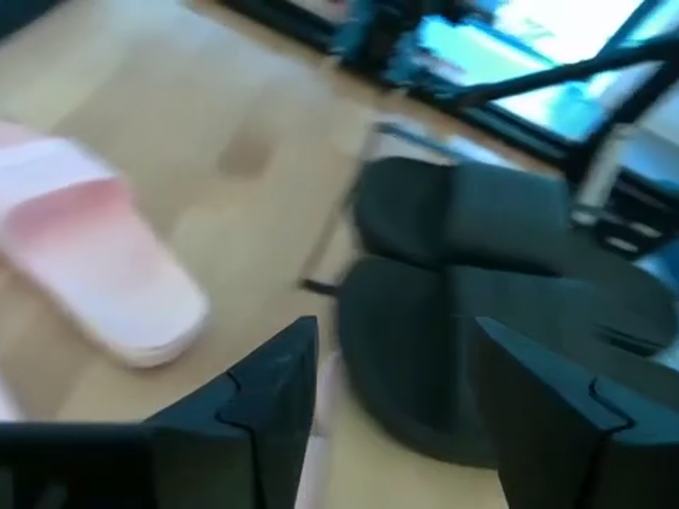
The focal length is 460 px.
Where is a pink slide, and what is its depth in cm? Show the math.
Position in the image: (33, 190)
Edge pixels: (28, 274), (118, 178)
Apparent span = √((118 − 28)² + (274 − 178)²) = 132 px
True span ≈ 9.4 cm
Depth = focal length × true span ÷ apparent span = 460 × 9.4 ÷ 132 = 32.8 cm
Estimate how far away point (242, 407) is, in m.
0.064
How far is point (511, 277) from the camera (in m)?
0.232
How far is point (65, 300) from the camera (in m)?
0.322
